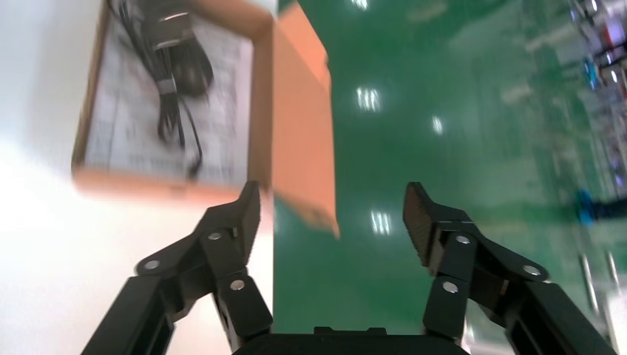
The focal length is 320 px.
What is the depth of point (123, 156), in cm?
31.8
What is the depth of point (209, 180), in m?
0.355
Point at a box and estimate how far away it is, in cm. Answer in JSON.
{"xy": [290, 140], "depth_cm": 40.9}
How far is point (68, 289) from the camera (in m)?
0.277
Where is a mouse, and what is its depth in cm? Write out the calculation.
Location: (192, 69)
Opposite edges: (184, 42), (199, 95)
Size in the image = √((199 - 184)² + (95 - 42)²) = 55 px
True size ≈ 6.3 cm
Distance = focal length × true size / size in the image = 320 × 6.3 / 55 = 36.7 cm
